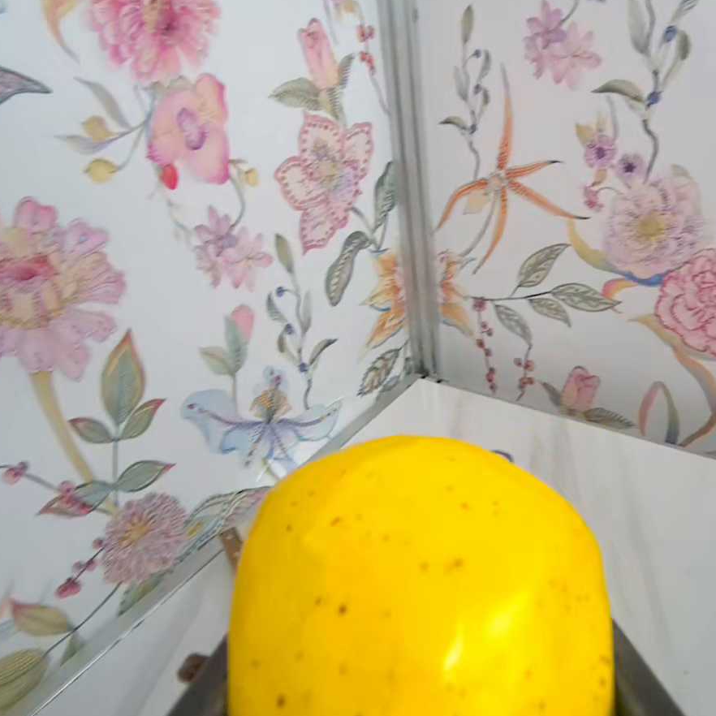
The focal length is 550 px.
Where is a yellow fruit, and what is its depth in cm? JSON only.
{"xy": [422, 637], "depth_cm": 6.1}
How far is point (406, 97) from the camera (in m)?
0.73
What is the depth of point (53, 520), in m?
0.48
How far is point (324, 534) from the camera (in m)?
0.07
